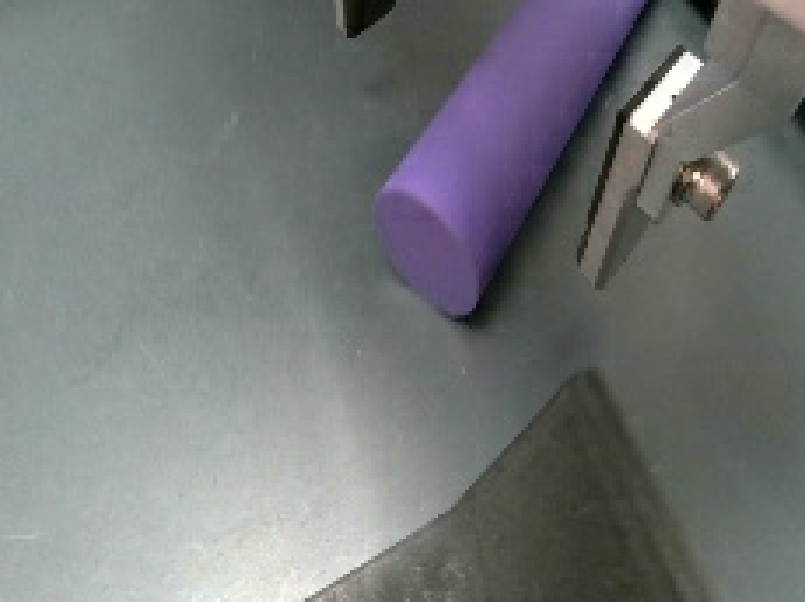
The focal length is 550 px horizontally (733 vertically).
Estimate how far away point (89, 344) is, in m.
0.143
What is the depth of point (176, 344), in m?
0.143
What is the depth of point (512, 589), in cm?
10.5
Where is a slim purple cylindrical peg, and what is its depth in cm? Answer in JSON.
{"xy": [446, 218], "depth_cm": 12.5}
